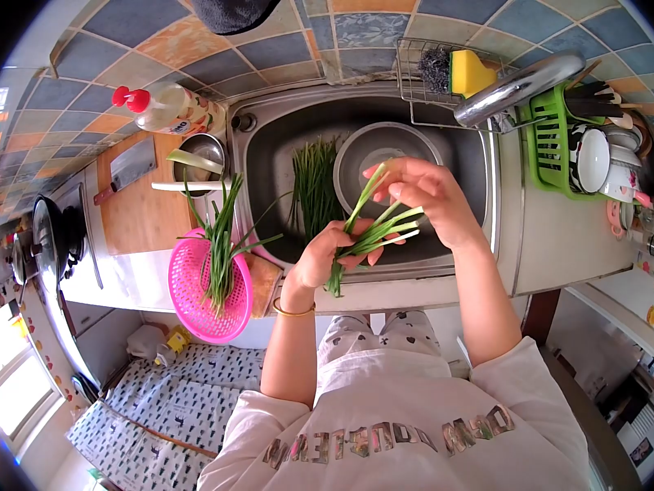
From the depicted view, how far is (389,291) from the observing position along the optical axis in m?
0.52

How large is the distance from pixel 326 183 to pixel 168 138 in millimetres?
406

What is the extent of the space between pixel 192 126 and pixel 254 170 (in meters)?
0.26

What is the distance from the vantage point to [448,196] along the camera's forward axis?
0.23 meters

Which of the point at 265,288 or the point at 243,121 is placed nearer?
the point at 243,121

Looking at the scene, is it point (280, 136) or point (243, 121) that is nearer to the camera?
point (243, 121)

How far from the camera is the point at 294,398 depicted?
0.32 m

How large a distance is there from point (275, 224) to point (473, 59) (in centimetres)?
58.4

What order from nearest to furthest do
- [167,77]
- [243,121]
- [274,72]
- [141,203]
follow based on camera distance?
[167,77] < [274,72] < [243,121] < [141,203]

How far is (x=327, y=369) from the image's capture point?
1.678ft

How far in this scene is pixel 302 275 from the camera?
0.31 m

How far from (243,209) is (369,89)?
0.35 m

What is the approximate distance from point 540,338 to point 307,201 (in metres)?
1.94

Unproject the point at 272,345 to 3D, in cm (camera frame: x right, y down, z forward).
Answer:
(-7.8, 14.1, 33.0)

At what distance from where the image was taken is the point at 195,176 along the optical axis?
18.05 inches

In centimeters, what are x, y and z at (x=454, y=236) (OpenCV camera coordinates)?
(13.4, -1.0, 24.1)

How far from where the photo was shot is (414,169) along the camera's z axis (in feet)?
0.82

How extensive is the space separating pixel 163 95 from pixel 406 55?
395 mm

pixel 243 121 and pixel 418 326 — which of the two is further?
pixel 418 326

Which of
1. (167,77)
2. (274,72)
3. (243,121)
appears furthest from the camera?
(243,121)

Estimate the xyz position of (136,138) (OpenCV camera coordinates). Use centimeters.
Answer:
(-48.4, -27.4, 45.7)

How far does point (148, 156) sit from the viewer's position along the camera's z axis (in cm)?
46.2

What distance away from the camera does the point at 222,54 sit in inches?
10.43
